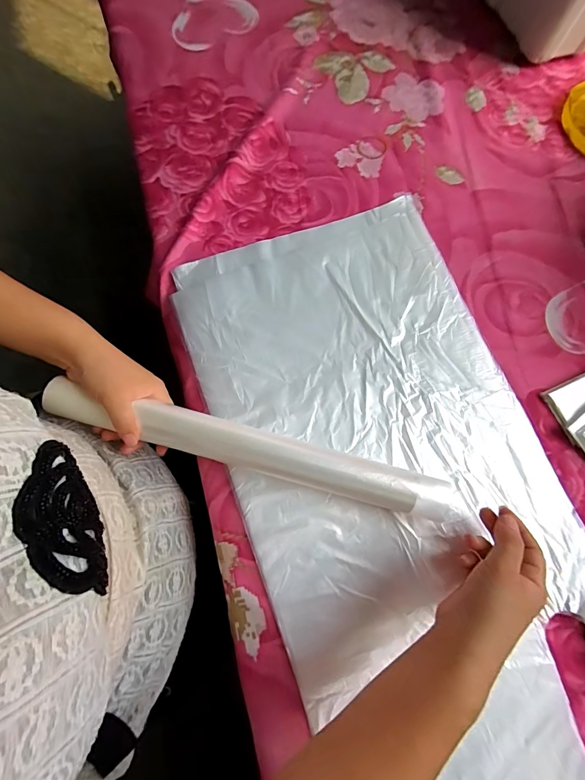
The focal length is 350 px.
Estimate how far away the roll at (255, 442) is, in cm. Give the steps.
Edges: (42, 391), (465, 508)
Actual size ≈ 42.0 cm
Apparent size = sqrt((465 - 42)^2 + (508 - 391)^2) = 439 px
Depth = focal length * actual size / apparent size = 350 * 42.0 / 439 = 33.5 cm
